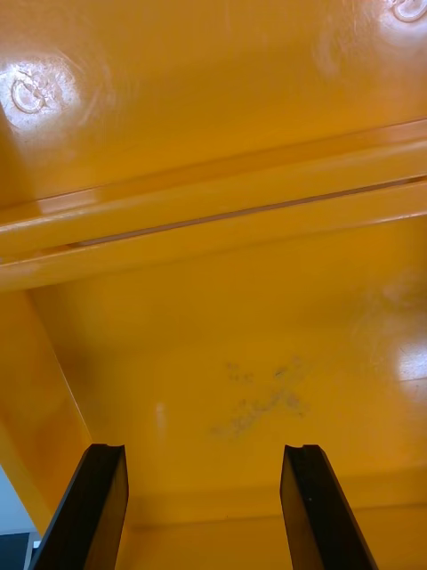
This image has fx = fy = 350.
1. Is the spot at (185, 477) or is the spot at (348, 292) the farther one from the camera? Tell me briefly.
That's the spot at (185, 477).
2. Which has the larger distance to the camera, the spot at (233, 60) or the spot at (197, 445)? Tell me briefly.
The spot at (197, 445), by depth.
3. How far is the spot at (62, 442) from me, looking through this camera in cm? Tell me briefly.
It's 25.5cm away.
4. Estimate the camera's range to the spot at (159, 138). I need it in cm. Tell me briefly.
20.0cm or so.
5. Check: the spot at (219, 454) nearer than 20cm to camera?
No.
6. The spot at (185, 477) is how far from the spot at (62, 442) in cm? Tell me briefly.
About 11.0cm, straight-line.
